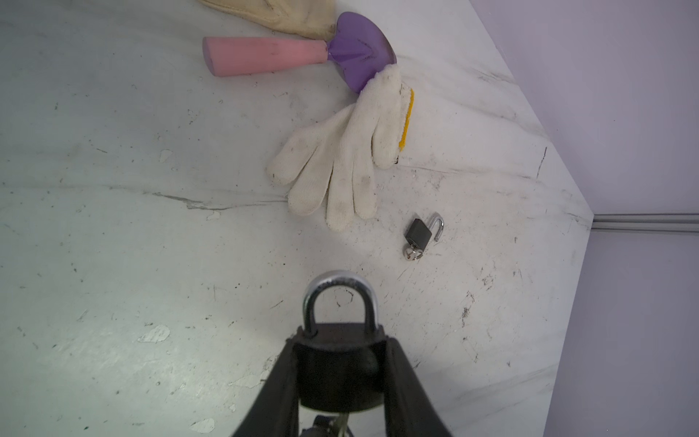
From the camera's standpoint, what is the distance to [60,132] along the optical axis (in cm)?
16.5

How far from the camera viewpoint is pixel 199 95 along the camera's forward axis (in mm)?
203

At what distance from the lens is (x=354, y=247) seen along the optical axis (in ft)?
0.900

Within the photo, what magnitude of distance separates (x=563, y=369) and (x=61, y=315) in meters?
0.810

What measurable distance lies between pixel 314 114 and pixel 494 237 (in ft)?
1.129

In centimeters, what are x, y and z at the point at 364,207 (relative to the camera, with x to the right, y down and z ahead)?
(2.4, -0.8, 27.4)

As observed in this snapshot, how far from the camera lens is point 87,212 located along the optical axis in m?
0.171

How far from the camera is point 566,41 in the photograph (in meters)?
0.371

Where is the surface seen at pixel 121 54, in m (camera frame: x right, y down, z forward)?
(-0.162, -0.110, 0.179)

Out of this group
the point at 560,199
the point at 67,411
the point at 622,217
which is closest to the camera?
the point at 67,411

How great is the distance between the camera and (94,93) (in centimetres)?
17.3

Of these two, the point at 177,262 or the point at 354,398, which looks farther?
the point at 177,262

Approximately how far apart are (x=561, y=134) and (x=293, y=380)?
2.122 ft

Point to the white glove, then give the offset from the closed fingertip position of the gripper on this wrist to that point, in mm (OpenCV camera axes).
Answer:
(340, 162), offset (-2, -99, 149)

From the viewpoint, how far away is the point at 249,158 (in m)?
0.222

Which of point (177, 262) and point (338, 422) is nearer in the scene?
point (338, 422)

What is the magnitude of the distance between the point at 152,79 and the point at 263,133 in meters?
0.086

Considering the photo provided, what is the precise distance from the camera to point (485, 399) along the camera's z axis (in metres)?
0.393
